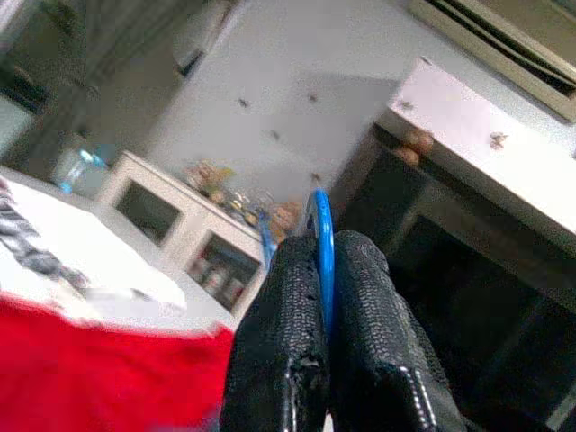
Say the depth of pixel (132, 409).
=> ~15 inches
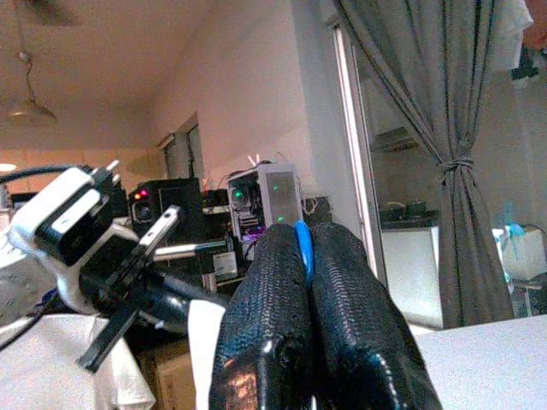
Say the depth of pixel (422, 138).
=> ~52 inches
